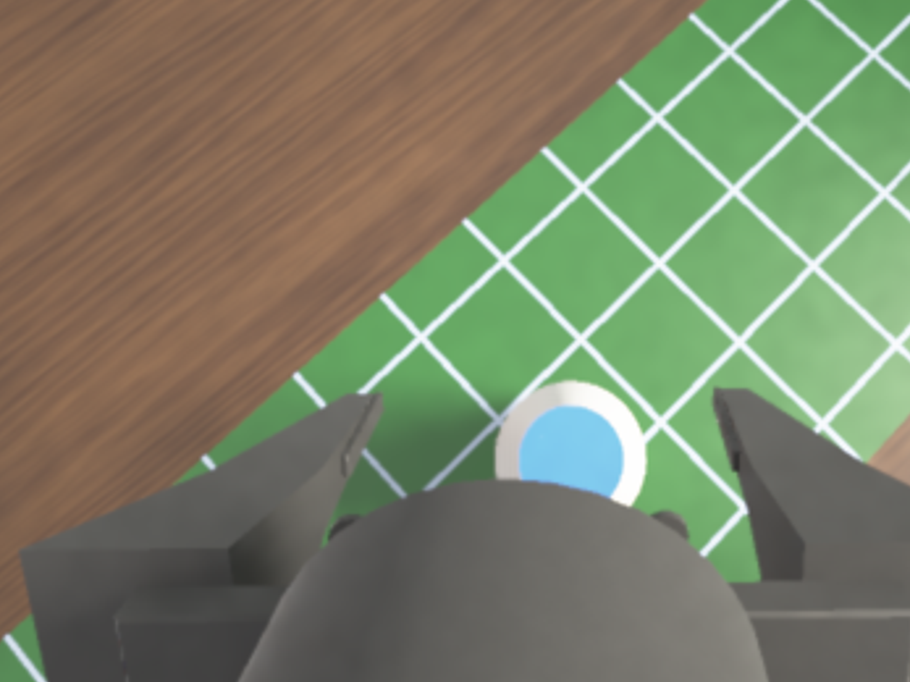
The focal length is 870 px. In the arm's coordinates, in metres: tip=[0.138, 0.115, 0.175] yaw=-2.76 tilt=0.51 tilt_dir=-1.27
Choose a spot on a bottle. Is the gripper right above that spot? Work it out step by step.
Bottle: pixel (573, 441)
Spot straight below the gripper: (550, 414)
Error right in the picture ≈ 0.006 m
Error up in the picture ≈ -0.008 m
Picture right, in the arm's axes = (cos(yaw), sin(yaw)) = (cos(-2.76), sin(-2.76)) = (-0.928, -0.372)
Picture up, in the arm's axes = (-sin(yaw), cos(yaw)) = (0.372, -0.928)
Move = error right × picture right + error up × picture up = 0.006 × (-0.928, -0.372) + (-0.008) × (0.372, -0.928) = (-0.009, 0.005) m
Target = tip + move = (0.138, 0.115) + (-0.009, 0.005) = (0.129, 0.120) m
Length of the move = √((-0.009)² + 0.005²) = 0.010 m
Lined up (within 0.02 m)? 0.010 < 0.02, so yes
